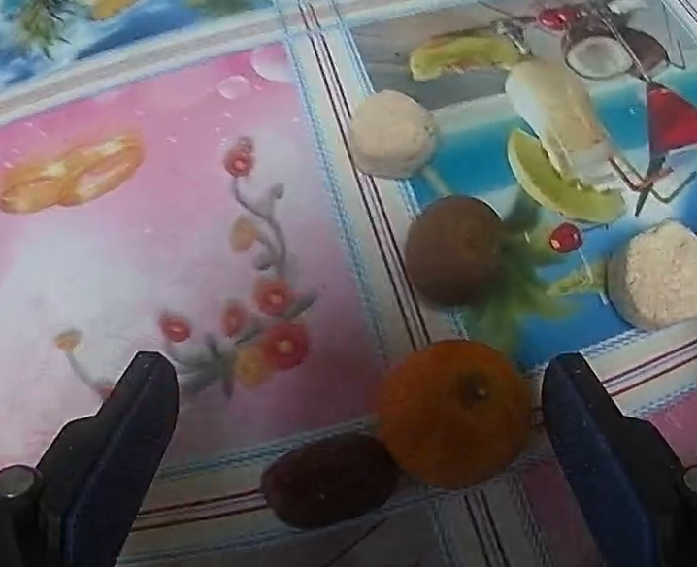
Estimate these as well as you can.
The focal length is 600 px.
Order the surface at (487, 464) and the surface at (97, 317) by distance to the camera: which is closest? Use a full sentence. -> For the surface at (487, 464) versus the surface at (97, 317), closer to the camera is the surface at (487, 464).
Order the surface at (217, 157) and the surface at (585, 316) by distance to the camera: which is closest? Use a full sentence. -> For the surface at (217, 157) versus the surface at (585, 316), closer to the camera is the surface at (585, 316).
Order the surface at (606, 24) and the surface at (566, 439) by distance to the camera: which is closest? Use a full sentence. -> For the surface at (606, 24) versus the surface at (566, 439), closer to the camera is the surface at (566, 439).
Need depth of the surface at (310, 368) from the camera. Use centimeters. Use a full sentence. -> Looking through the camera, the surface at (310, 368) is about 14.4 centimetres away.
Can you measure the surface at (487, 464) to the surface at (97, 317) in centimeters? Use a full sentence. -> The distance from the surface at (487, 464) to the surface at (97, 317) is 10.6 centimetres.
